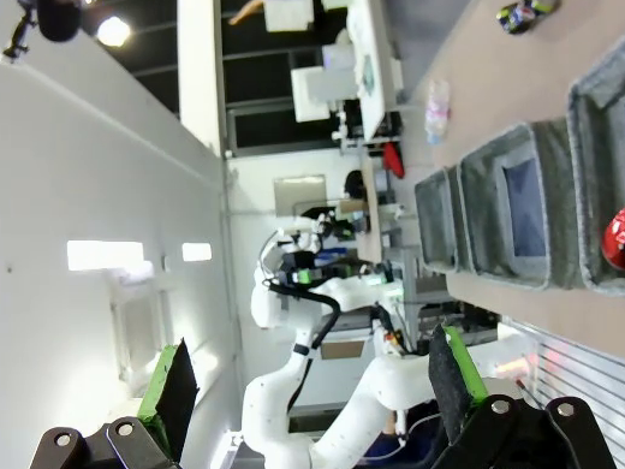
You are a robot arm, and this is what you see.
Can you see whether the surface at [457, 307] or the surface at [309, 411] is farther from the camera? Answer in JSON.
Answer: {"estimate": "surface at [309, 411]"}
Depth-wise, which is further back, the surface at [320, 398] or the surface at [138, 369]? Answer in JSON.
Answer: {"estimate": "surface at [320, 398]"}
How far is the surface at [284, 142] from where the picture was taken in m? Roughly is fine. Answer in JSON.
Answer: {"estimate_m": 5.7}
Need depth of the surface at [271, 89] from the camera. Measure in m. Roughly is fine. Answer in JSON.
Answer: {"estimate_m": 5.7}
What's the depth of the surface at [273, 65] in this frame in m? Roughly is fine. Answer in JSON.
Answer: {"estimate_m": 5.7}
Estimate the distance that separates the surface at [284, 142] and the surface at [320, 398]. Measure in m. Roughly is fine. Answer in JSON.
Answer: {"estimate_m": 3.3}
